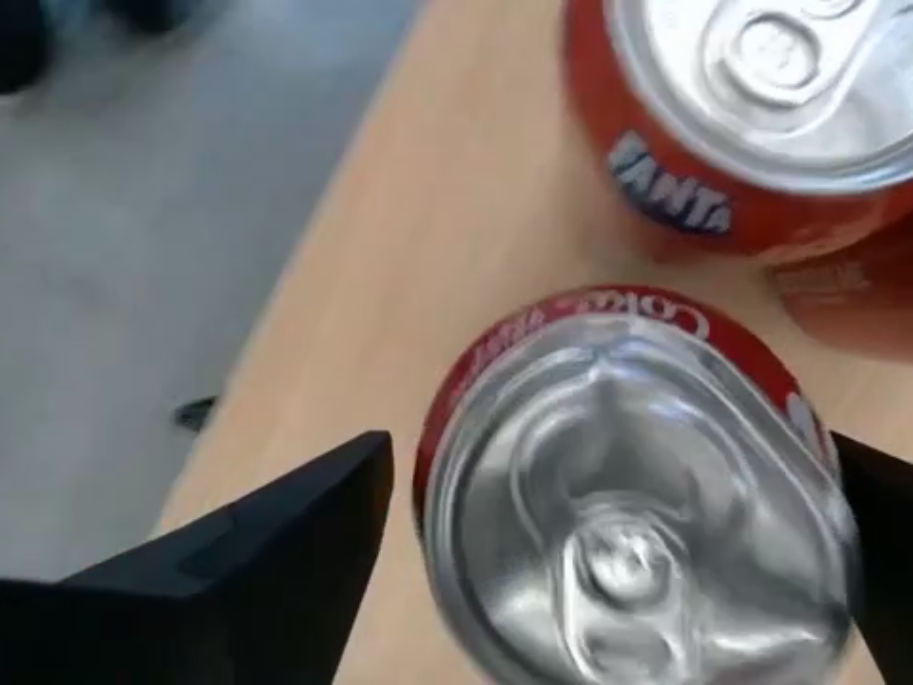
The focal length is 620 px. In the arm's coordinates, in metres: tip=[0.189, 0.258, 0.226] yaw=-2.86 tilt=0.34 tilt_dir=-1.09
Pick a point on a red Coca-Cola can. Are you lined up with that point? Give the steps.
Red Coca-Cola can: pixel (641, 497)
Spot straight below the gripper: (589, 456)
Gap right in the image ≈ 0.007 m
Gap up in the image ≈ 0.001 m
Image right, in the arm's axes = (cos(yaw), sin(yaw)) = (cos(-2.86), sin(-2.86)) = (-0.961, -0.278)
Image up, in the arm's axes = (-sin(yaw), cos(yaw)) = (0.278, -0.961)
Move = gap right × image right + gap up × image up = 0.007 × (-0.961, -0.278) + 0.001 × (0.278, -0.961) = (-0.006, -0.003) m
Goal = tip + move = (0.189, 0.258) + (-0.006, -0.003) = (0.183, 0.255) m
Distance to move = √((-0.006)² + (-0.003)²) = 0.007 m
Lined up (within 0.02 m)? 0.007 < 0.02, so yes
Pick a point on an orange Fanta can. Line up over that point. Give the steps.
Orange Fanta can: pixel (813, 115)
Spot straight below the gripper: (589, 456)
Gap right in the image ≈ 0.027 m
Gap up in the image ≈ 0.048 m
Image right, in the arm's axes = (cos(yaw), sin(yaw)) = (cos(-2.86), sin(-2.86)) = (-0.961, -0.278)
Image up, in the arm's axes = (-sin(yaw), cos(yaw)) = (0.278, -0.961)
Move = gap right × image right + gap up × image up = 0.027 × (-0.961, -0.278) + 0.048 × (0.278, -0.961) = (-0.013, -0.054) m
Goal = tip + move = (0.189, 0.258) + (-0.013, -0.054) = (0.176, 0.204) m
Distance to move = √((-0.013)² + (-0.054)²) = 0.056 m
Already lined up (within 0.02 m)? 0.056 ≥ 0.02, so no
